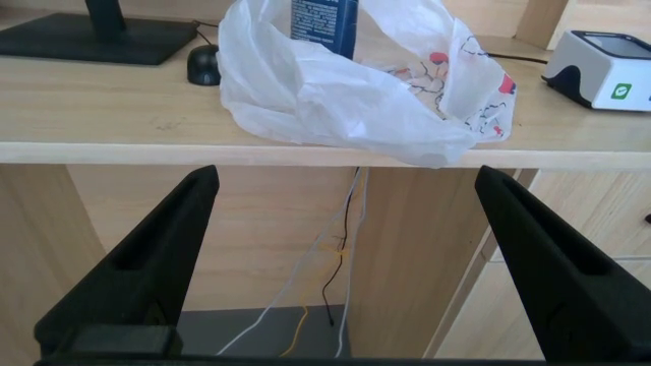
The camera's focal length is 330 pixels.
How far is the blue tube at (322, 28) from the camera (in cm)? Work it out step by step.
Physical size: about 6.0 cm
Opposite edges: (291, 27), (356, 30)
Size in pixels = sqrt((356 - 291)^2 + (30 - 27)^2) = 65 px
Depth = focal length * physical size / size in pixels = 330 * 6.0 / 65 = 30.5 cm
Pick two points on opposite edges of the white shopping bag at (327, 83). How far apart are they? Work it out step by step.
Physical size: about 30.3 cm
Opposite edges: (221, 83), (514, 83)
Size in pixels = 514 - 221 = 293 px
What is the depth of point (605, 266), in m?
0.081
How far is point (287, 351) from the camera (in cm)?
107.9
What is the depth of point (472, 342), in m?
0.509
